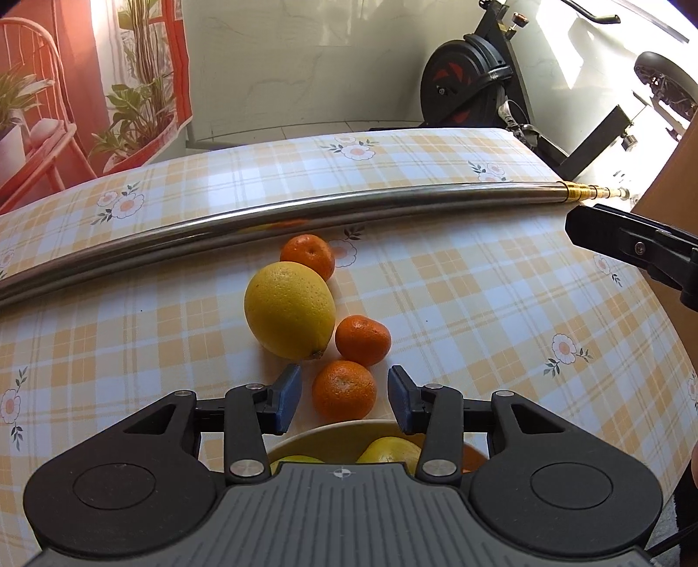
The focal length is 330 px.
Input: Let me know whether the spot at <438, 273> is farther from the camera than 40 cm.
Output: no
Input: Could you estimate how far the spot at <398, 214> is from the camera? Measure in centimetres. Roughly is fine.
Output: 29 cm
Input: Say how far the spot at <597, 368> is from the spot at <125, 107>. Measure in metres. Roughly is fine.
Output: 1.05 m
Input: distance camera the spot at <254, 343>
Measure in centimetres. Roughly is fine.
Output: 22 cm
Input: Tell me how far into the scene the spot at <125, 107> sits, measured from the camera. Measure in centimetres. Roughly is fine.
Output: 61 cm
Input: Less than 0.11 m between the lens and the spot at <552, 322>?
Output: no
